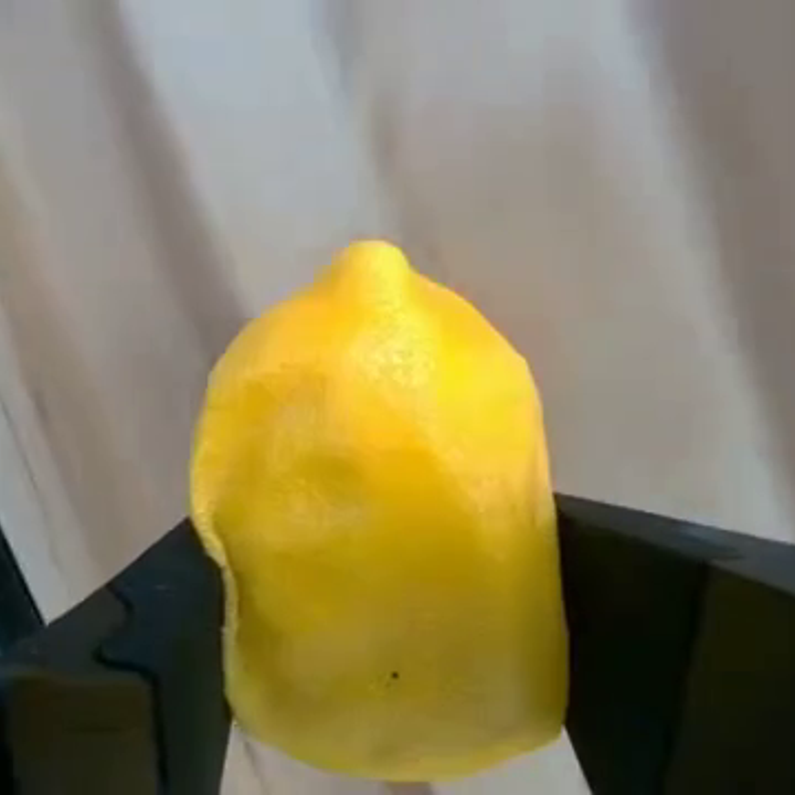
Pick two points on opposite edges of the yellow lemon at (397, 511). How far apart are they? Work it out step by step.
Physical size ≈ 4.2 cm
Edge pixels: (200, 539), (550, 490)
Apparent size = √((550 - 200)² + (539 - 490)²) = 353 px
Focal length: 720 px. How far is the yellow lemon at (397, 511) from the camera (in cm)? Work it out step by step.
Depth = focal length · physical size / apparent size = 720 · 4.2 / 353 = 8.6 cm
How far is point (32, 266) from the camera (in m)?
0.17
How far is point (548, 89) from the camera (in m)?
0.12
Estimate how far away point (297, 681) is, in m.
0.08
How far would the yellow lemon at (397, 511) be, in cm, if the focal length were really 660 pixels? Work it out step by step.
Depth = focal length · physical size / apparent size = 660 · 4.2 / 353 = 7.9 cm
